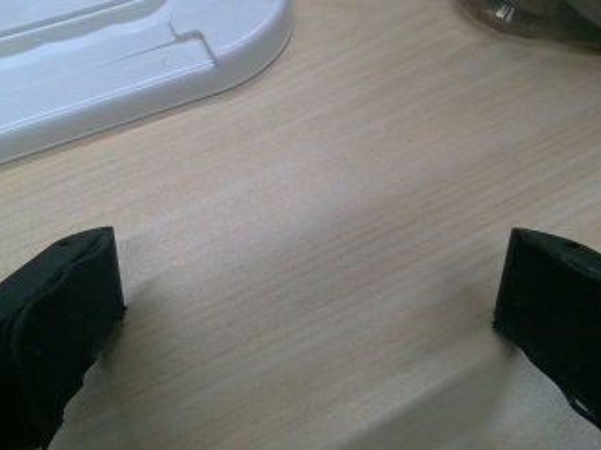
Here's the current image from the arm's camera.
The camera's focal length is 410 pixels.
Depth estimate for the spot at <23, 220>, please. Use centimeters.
10.6 centimeters

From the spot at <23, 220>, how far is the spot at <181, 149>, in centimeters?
4.8 centimeters

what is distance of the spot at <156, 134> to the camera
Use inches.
4.8 inches

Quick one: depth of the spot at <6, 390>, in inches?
2.2 inches

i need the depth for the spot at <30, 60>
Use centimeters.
12.1 centimeters

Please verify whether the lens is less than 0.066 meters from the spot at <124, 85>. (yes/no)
No

